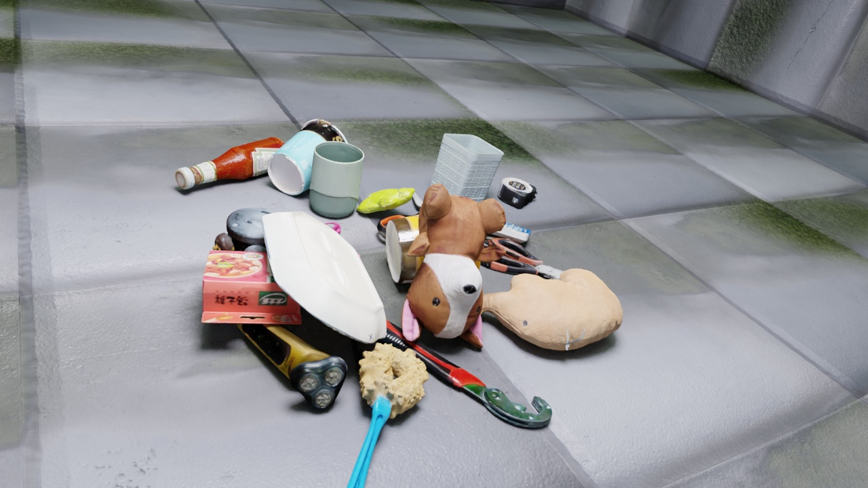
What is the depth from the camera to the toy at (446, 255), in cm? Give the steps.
Edge pixels: (442, 184), (408, 340)
Real size parallel to the image plane ≈ 20.4 cm
Size in the image = √((442 − 408)² + (340 − 184)²) = 160 px
Focal length ≈ 620 px
Distance from the camera = focal length × real size / size in the image = 620 × 20.4 / 160 = 79.0 cm
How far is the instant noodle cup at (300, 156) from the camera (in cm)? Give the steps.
Edge pixels: (331, 123), (276, 188)
Real size parallel to the image plane ≈ 14.8 cm
Size in the image = √((331 − 276)² + (188 − 123)²) = 85 px
Distance from the camera = focal length × real size / size in the image = 620 × 14.8 / 85 = 108.0 cm
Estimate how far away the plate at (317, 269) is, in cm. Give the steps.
Edge pixels: (262, 217), (387, 329)
Real size parallel to the image plane ≈ 21.1 cm
Size in the image = √((387 − 262)² + (329 − 217)²) = 168 px
Distance from the camera = focal length × real size / size in the image = 620 × 21.1 / 168 = 77.9 cm
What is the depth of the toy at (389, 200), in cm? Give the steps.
Edge pixels: (358, 205), (413, 194)
Real size parallel to the image plane ≈ 9.5 cm
Size in the image = √((413 − 358)² + (205 − 194)²) = 56 px
Distance from the camera = focal length × real size / size in the image = 620 × 9.5 / 56 = 105.2 cm
